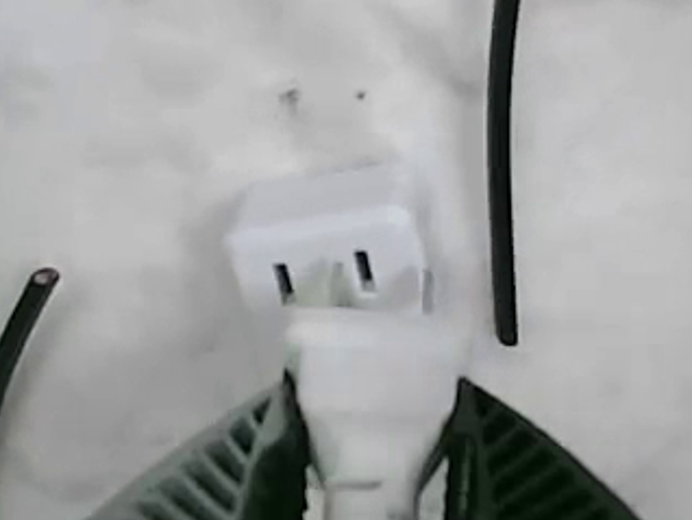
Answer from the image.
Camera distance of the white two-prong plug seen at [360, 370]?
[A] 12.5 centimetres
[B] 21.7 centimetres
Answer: [A]
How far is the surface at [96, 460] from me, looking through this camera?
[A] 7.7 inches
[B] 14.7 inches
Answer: [A]
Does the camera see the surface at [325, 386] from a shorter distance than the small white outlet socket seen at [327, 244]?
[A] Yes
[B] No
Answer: [A]
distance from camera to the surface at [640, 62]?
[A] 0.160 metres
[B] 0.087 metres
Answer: [A]
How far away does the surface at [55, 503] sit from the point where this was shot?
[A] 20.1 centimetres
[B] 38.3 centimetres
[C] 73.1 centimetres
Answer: [A]
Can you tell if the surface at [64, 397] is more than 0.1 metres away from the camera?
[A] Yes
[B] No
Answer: [A]
